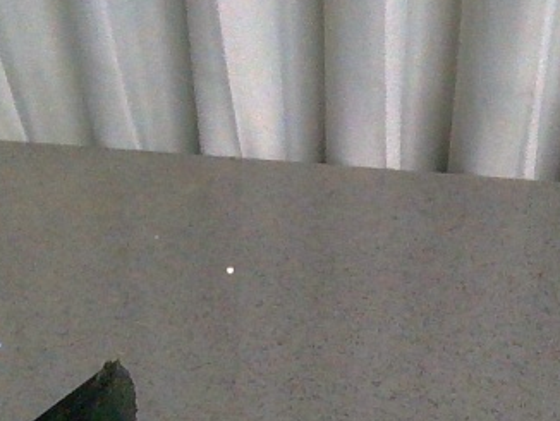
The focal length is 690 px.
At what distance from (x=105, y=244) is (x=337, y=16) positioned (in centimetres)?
29.2

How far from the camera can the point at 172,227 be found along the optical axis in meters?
0.627

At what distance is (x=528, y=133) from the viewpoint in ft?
2.166

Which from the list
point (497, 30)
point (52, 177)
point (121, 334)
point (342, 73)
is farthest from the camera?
point (52, 177)

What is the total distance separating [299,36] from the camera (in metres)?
0.677

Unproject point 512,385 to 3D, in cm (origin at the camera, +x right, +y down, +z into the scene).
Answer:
(15.0, 11.3, 42.5)

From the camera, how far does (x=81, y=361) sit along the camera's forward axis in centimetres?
47.0

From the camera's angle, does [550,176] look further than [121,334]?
Yes

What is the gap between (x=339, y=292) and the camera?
1.730 ft

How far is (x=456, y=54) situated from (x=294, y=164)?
20.5 centimetres

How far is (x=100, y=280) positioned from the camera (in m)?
0.557

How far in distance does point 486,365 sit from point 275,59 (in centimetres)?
38.2

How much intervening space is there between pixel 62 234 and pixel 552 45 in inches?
18.66

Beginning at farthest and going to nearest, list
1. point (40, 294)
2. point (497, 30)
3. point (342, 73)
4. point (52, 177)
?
point (52, 177) → point (342, 73) → point (497, 30) → point (40, 294)

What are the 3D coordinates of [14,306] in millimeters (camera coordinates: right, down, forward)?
(-197, 73, 529)

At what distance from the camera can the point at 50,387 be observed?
0.448 metres

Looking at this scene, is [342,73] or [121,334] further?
[342,73]

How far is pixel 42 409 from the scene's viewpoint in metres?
0.429

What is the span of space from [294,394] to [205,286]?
0.473ft

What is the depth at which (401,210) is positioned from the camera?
644 mm

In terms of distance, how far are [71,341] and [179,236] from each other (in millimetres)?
153

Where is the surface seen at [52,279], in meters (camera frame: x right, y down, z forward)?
(-0.179, 0.055, 0.560)
